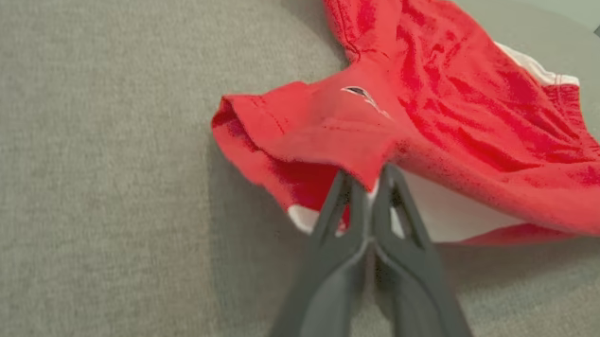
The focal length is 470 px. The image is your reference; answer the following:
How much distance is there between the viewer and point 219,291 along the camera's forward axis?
179 millimetres

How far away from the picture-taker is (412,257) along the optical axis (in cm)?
7.8

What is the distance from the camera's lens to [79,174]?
7.42 inches

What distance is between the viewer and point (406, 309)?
70 mm

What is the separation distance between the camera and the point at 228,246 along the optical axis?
0.190 metres

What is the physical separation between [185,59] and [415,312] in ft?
0.688

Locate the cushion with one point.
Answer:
(22, 157)

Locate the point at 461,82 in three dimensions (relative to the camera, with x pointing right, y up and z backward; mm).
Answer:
(112, 60, -313)

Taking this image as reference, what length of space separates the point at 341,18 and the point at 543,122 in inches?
6.21

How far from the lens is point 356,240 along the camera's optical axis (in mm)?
80

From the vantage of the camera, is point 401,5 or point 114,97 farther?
point 401,5

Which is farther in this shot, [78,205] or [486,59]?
[486,59]

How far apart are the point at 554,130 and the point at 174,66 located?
250 millimetres

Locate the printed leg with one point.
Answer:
(350, 142)

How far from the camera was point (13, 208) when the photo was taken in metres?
0.173

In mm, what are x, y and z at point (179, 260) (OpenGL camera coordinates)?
(-45, -35, -181)

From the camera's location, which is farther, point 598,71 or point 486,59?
point 598,71

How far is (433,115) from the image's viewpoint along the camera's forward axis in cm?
28.5

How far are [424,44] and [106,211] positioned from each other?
0.238m
